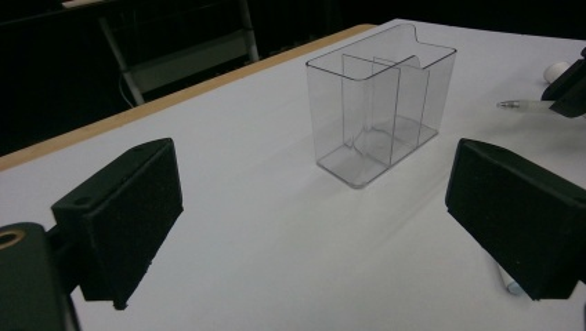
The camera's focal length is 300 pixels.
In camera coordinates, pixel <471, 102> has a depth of 35.5 cm.
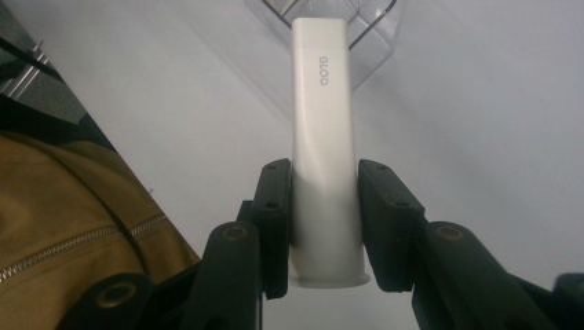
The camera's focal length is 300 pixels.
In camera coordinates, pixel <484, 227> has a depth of 21.8 cm.
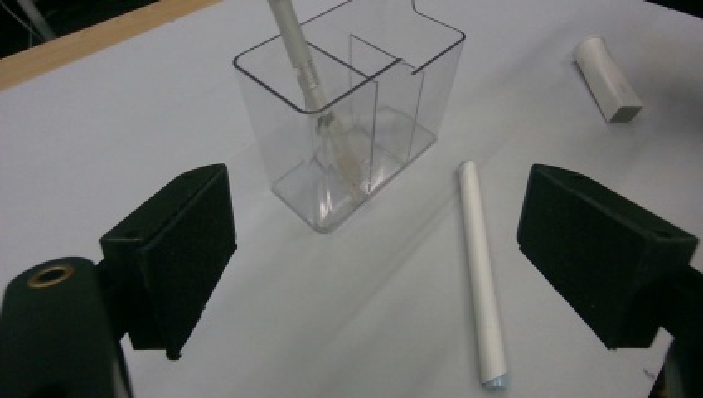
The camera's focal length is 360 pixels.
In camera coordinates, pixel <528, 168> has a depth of 27.0 cm.
